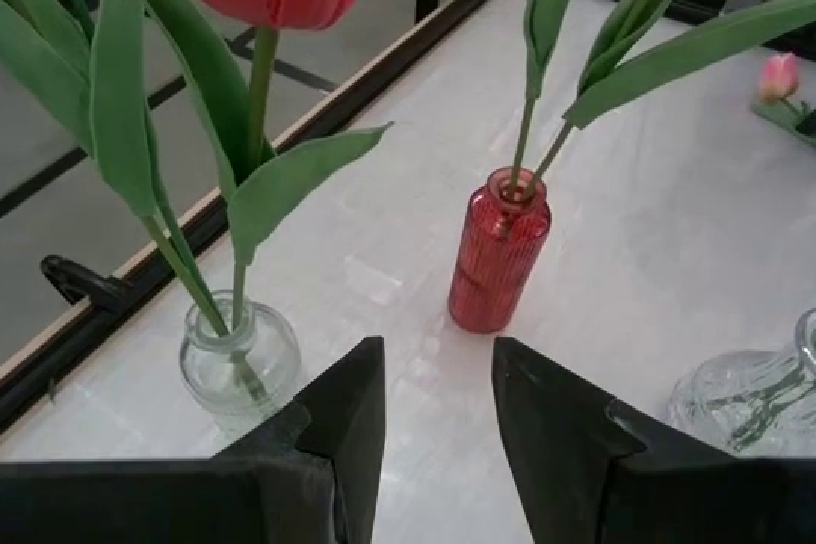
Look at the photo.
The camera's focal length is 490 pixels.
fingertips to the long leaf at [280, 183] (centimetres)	4.0 left, then 3.5 up, then 3.0 forward
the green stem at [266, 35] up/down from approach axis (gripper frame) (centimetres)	6.7 up
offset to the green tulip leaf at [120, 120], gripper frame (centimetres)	9.6 left, then 5.0 up, then 6.2 forward
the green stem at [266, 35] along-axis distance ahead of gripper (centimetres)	1.1
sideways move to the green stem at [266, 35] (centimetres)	3.6 left
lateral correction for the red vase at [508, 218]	right
